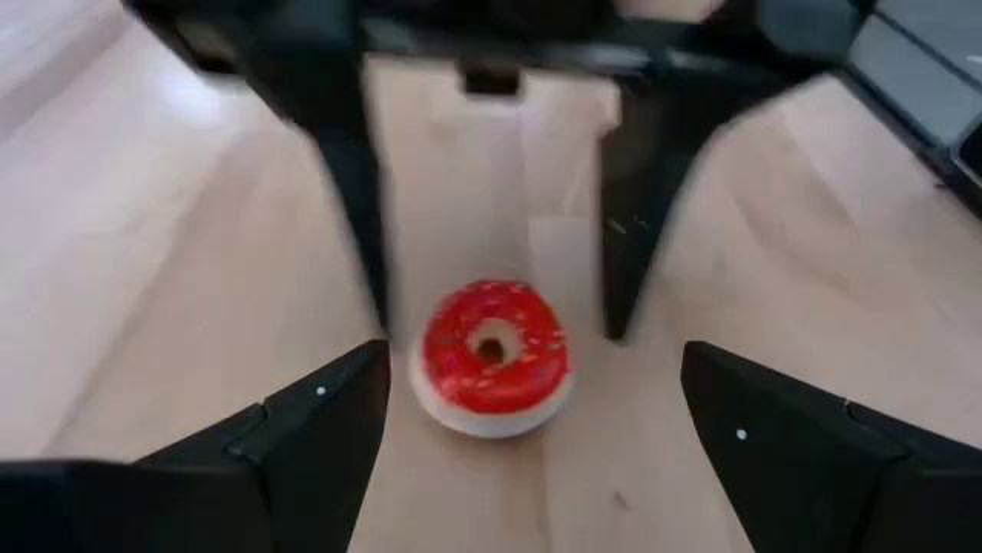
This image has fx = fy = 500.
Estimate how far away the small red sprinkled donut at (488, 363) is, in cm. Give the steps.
Real size ≈ 4.0 cm
Opposite edges: (455, 293), (524, 432)
Size in pixels = √((524 − 455)² + (432 − 293)²) = 155 px
Depth = focal length × real size ÷ size in pixels = 500 × 4.0 ÷ 155 = 12.9 cm
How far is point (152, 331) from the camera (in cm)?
16.1
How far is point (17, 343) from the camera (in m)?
0.156
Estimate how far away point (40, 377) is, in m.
0.149
